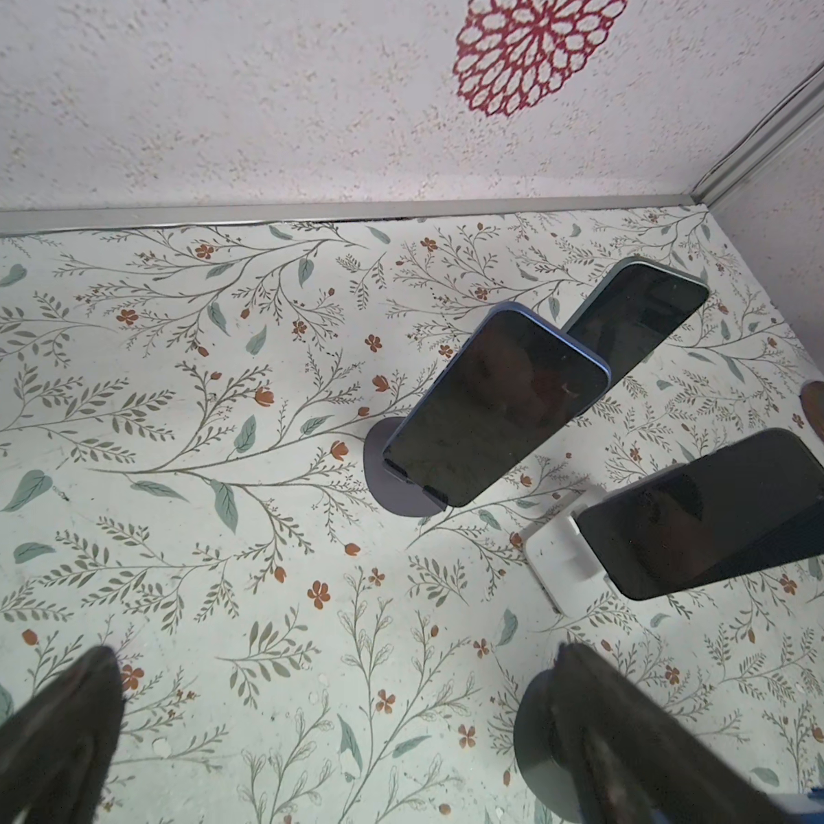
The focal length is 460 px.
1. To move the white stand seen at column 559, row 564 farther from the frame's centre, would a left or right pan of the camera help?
Left.
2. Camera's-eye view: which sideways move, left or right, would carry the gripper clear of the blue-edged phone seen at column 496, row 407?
Left.
